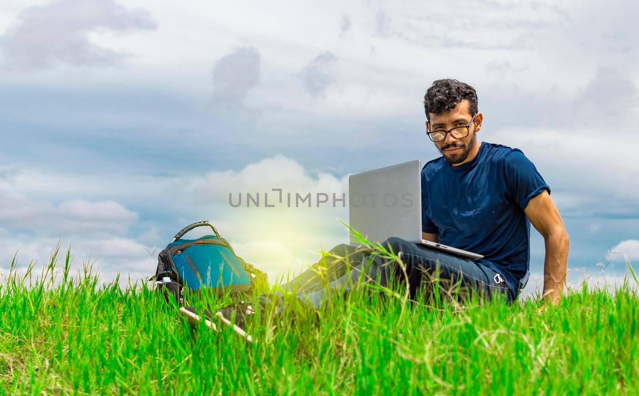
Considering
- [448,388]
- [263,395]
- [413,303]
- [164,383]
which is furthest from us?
[413,303]

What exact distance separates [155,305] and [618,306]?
3739 mm

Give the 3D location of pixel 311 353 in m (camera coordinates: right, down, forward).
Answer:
(-0.05, 0.92, 2.92)

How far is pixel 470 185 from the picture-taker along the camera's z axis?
189 inches

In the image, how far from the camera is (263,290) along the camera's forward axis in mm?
5113

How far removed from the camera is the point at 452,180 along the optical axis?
5.00 metres

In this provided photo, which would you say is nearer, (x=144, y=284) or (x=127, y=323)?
(x=127, y=323)

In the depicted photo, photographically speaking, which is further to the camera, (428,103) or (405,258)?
(428,103)

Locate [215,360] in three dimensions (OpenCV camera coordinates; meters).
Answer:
(-0.59, 0.92, 2.83)

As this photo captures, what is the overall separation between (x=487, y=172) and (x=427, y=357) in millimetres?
2928

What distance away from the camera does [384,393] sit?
2.29m

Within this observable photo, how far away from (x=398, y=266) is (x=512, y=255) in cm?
152

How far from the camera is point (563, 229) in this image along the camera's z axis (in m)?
4.27

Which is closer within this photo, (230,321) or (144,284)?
(230,321)

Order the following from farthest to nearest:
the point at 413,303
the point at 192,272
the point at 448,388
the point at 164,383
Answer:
1. the point at 192,272
2. the point at 413,303
3. the point at 164,383
4. the point at 448,388

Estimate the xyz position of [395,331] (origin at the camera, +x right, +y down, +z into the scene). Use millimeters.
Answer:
(399, 705, 2621)

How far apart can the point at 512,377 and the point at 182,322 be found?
2225 millimetres

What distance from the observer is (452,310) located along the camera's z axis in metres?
3.62

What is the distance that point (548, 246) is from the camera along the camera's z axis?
426cm

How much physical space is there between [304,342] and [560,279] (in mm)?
2475

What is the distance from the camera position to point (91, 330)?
3994 mm

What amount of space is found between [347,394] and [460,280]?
175 centimetres

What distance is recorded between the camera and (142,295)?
517 cm
